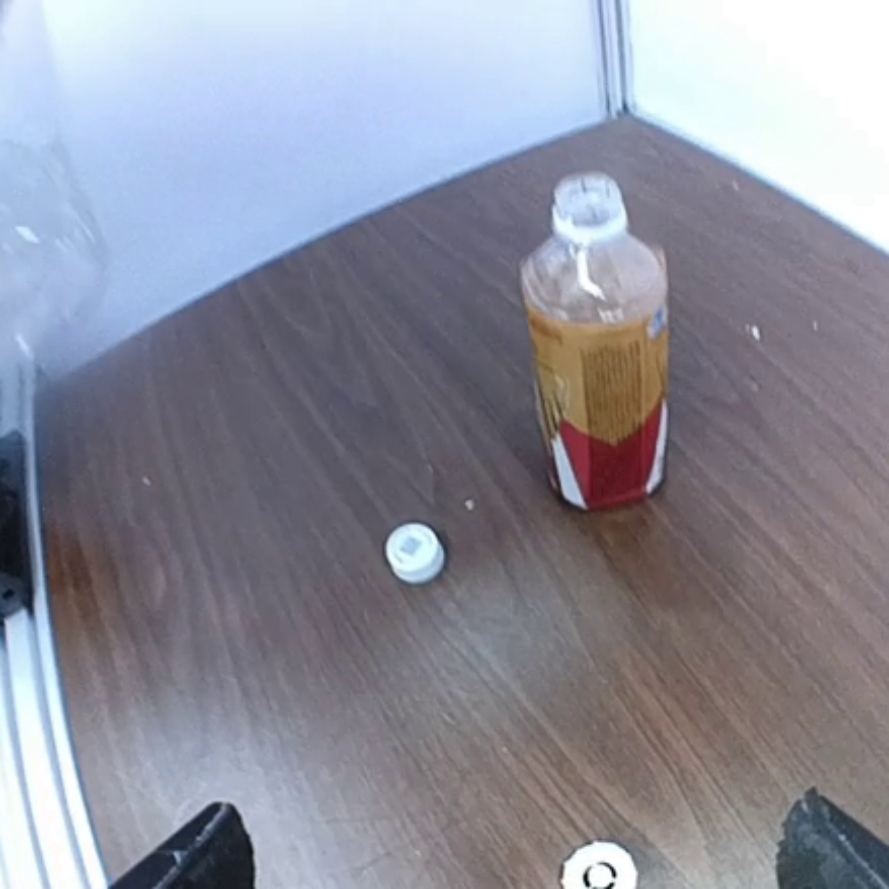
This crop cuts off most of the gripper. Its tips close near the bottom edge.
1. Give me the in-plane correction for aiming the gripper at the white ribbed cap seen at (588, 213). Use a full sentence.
In the wrist camera view, aligning the jaws with the white ribbed cap seen at (588, 213) takes a move of 3.1 centimetres to the right and 8.1 centimetres up.
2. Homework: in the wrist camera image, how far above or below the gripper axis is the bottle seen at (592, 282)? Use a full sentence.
The TCP, moving up or down in the tool frame to center on the bottle seen at (592, 282), needs to go 5.2 centimetres up.
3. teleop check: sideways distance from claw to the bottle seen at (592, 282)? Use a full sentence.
To be in line with the bottle seen at (592, 282), the fingertips should slide 3.4 centimetres to the right.
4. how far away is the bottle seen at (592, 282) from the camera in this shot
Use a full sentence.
The range from the camera to the bottle seen at (592, 282) is 27.7 centimetres.
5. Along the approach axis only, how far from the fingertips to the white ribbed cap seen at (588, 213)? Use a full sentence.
The axial distance from the jaws to the white ribbed cap seen at (588, 213) is 22.5 centimetres.
